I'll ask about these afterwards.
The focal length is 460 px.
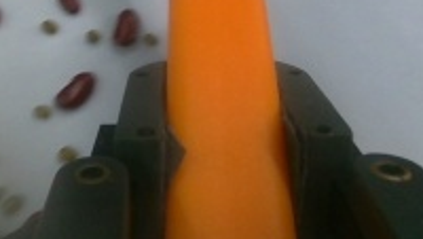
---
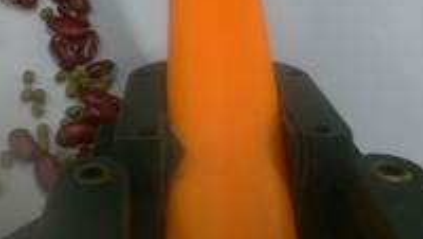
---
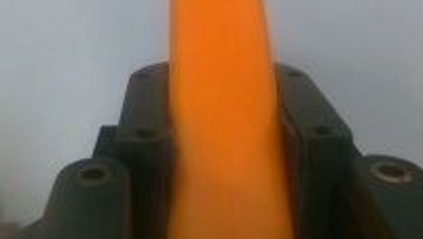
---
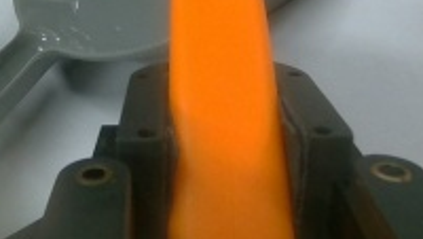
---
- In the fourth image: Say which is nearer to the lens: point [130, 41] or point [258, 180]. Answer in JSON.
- {"estimate": "point [258, 180]"}
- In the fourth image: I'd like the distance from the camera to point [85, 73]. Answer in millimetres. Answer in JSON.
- {"estimate_mm": 244}
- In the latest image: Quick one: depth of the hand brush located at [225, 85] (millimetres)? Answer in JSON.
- {"estimate_mm": 81}
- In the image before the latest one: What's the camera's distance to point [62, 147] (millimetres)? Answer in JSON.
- {"estimate_mm": 182}
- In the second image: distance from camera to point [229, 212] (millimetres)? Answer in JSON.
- {"estimate_mm": 76}
